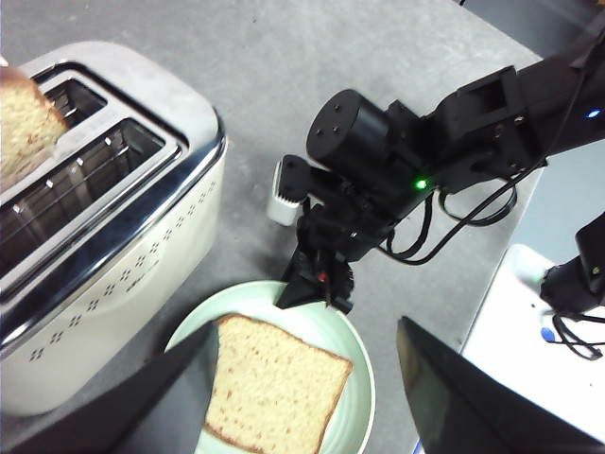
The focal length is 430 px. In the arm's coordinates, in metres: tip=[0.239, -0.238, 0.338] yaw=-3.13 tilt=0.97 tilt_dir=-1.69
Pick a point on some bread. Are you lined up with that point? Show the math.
Bread: pixel (273, 388)
Where the gripper would land if lowered vertically: below the image
Gap right in the image ≈ 0.020 m
Gap up in the image ≈ 0.060 m
Image right, in the arm's axes = (cos(yaw), sin(yaw)) = (cos(-3.13), sin(-3.13)) = (-1.000, -0.012)
Image up, in the arm's axes = (-sin(yaw), cos(yaw)) = (0.012, -1.000)
Move = gap right · image right + gap up · image up = 0.020 · (-1.000, -0.012) + 0.060 · (0.012, -1.000) = (-0.019, -0.060) m
Target = tip + move = (0.239, -0.238) + (-0.019, -0.060) = (0.220, -0.298) m
Length of the move = √((-0.019)² + (-0.060)²) = 0.063 m
Lined up (within 0.02 m)? 0.063 ≥ 0.02, so no
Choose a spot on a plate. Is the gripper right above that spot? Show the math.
Plate: pixel (365, 377)
Where the gripper would land if lowered vertically: below the image
Gap right in the image ≈ 0.113 m
Gap up in the image ≈ 0.075 m
Image right, in the arm's axes = (cos(yaw), sin(yaw)) = (cos(-3.13), sin(-3.13)) = (-1.000, -0.012)
Image up, in the arm's axes = (-sin(yaw), cos(yaw)) = (0.012, -1.000)
Move = gap right · image right + gap up · image up = 0.113 · (-1.000, -0.012) + 0.075 · (0.012, -1.000) = (-0.112, -0.076) m
Target = tip + move = (0.239, -0.238) + (-0.112, -0.076) = (0.127, -0.314) m
Length of the move = √((-0.112)² + (-0.076)²) = 0.135 m
Lined up (within 0.02 m)? 0.135 ≥ 0.02, so no
